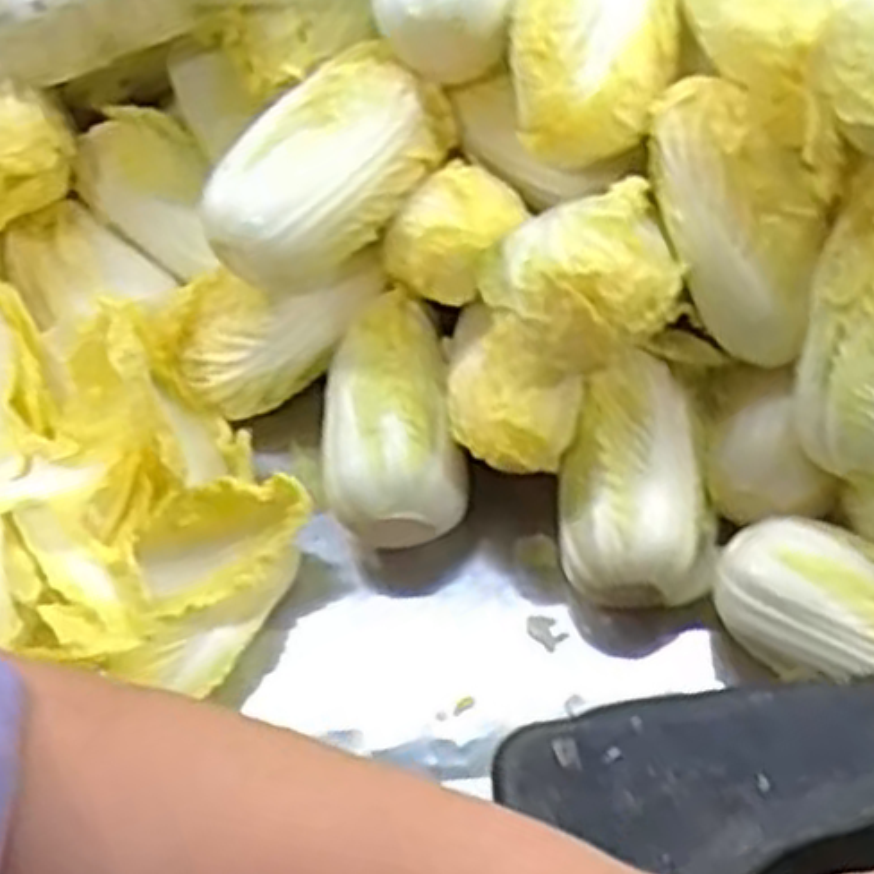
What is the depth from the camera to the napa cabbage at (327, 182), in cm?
64.0
